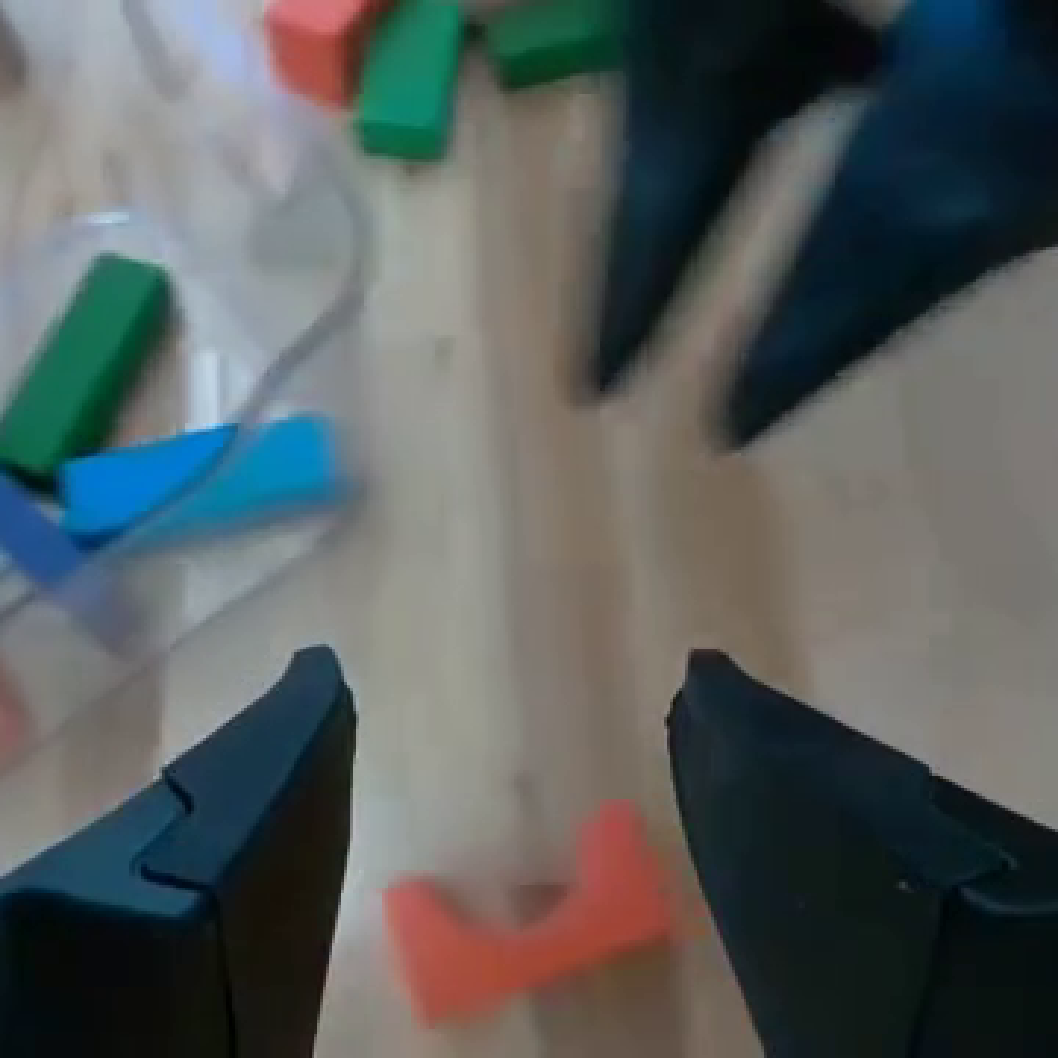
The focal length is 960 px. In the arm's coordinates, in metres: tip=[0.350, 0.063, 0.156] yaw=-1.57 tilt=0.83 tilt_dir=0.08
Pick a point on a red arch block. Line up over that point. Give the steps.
Red arch block: at (474, 965)
Where the gripper would land: (517, 878)
Error right in the image ≈ -0.010 m
Error up in the image ≈ -0.022 m
Image right, in the arm's axes = (cos(yaw), sin(yaw)) = (cos(-1.57), sin(-1.57)) = (0.001, -1.000)
Image up, in the arm's axes = (-sin(yaw), cos(yaw)) = (1.000, 0.001)
Move = error right · image right + error up · image up = -0.010 · (0.001, -1.000) + (-0.022) · (1.000, 0.001) = (-0.022, 0.010) m
Target = tip + move = (0.350, 0.063) + (-0.022, 0.010) = (0.328, 0.073) m
Distance to move = √((-0.022)² + 0.010²) = 0.024 m
Lined up already (within 0.02 m)? 0.024 ≥ 0.02, so no
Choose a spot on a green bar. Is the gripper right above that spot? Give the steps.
Green bar: at (54, 424)
Where the gripper would land: (517, 878)
Error right in the image ≈ -0.126 m
Error up in the image ≈ 0.120 m
Image right, in the arm's axes = (cos(yaw), sin(yaw)) = (cos(-1.57), sin(-1.57)) = (0.001, -1.000)
Image up, in the arm's axes = (-sin(yaw), cos(yaw)) = (1.000, 0.001)
Move = error right · image right + error up · image up = -0.126 · (0.001, -1.000) + 0.120 · (1.000, 0.001) = (0.120, 0.126) m
Target = tip + move = (0.350, 0.063) + (0.120, 0.126) = (0.470, 0.189) m
Distance to move = √(0.120² + 0.126²) = 0.174 m
Lined up (within 0.02 m)? 0.174 ≥ 0.02, so no
